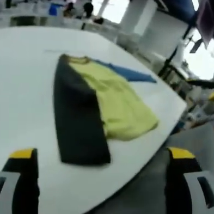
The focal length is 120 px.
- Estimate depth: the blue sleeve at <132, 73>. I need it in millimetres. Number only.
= 604
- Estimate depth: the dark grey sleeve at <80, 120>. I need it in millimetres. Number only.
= 247
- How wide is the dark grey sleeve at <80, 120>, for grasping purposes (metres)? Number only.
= 0.105
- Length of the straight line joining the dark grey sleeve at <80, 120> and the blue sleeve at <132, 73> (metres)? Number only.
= 0.458
